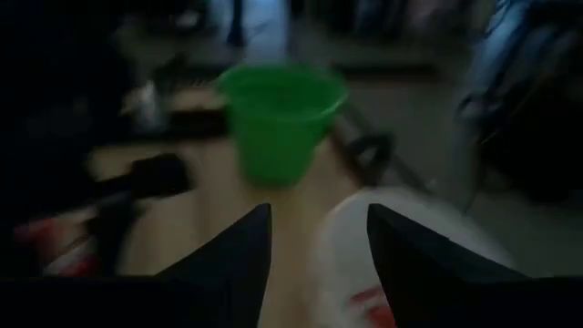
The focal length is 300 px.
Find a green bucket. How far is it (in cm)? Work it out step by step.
Pixel: (286, 99)
Edge pixels: (282, 66), (282, 185)
Size in pixels = 185 - 66 = 119 px
Actual size ≈ 18.1 cm
Depth = focal length × actual size / size in pixels = 300 × 18.1 / 119 = 45.6 cm
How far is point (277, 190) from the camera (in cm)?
42.6
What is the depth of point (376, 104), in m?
2.618
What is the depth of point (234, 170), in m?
0.447
